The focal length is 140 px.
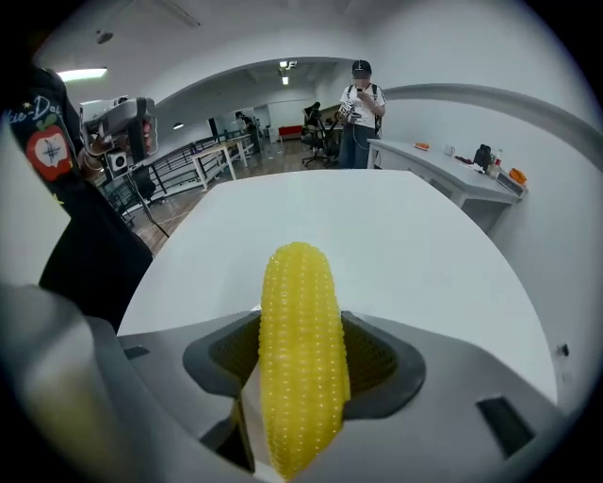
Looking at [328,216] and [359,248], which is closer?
[359,248]

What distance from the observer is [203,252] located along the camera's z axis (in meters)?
0.239

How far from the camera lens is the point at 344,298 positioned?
158 mm

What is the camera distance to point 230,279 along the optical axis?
7.54 inches

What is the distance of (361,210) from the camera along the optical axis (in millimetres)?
271

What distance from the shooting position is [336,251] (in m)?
0.208

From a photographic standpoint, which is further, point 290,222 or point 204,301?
point 290,222

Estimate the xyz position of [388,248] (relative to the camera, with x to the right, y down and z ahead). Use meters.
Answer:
(0.132, 0.012, 0.199)

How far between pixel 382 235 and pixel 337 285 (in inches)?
4.78

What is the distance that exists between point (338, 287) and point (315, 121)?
436.5cm

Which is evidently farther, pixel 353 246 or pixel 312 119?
pixel 312 119

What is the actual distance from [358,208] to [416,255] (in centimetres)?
14.4

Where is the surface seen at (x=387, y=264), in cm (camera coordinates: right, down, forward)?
(11.9, 3.4, 18.0)

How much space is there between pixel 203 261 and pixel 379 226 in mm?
317

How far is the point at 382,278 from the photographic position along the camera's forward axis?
16.7 centimetres

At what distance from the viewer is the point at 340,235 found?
0.230m

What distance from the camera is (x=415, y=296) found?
0.142m

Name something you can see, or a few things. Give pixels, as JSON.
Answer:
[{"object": "corn cob", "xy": [296, 310]}]
